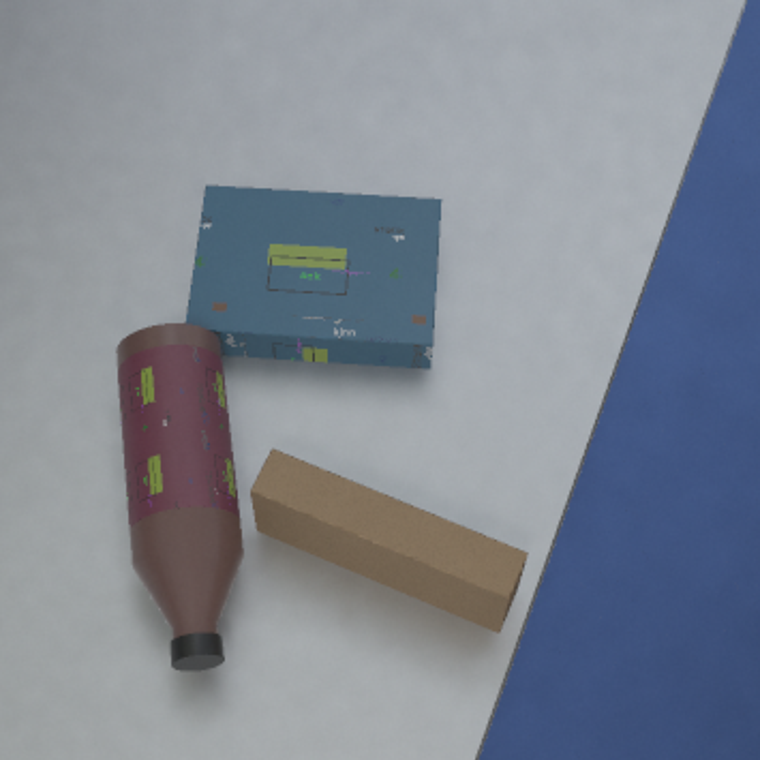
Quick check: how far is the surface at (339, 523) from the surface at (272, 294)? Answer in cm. 18
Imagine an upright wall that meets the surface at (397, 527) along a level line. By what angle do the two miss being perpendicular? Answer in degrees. 0
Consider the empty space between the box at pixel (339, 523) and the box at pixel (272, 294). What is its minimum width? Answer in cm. 9
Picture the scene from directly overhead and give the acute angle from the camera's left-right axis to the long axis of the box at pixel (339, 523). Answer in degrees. 23
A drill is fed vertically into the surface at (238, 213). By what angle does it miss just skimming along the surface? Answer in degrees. 90
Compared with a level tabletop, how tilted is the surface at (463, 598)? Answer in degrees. 90
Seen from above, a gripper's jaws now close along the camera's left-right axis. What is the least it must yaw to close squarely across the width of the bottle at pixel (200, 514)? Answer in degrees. 10
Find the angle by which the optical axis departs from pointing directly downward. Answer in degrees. 27
